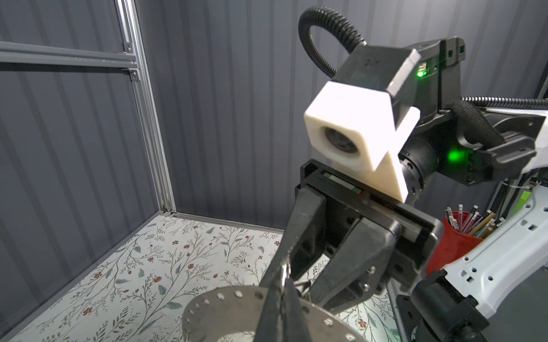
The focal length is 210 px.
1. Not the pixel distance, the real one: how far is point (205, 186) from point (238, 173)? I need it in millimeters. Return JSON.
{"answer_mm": 138}
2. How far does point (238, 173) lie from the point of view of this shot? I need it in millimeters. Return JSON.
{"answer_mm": 693}
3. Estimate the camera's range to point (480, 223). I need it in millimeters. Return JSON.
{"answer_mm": 460}
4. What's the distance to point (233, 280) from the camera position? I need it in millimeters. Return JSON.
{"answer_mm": 507}
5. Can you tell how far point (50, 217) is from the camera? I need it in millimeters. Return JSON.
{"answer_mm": 473}
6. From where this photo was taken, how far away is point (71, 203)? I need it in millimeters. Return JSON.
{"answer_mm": 511}
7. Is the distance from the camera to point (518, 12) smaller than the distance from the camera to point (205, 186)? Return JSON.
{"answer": true}
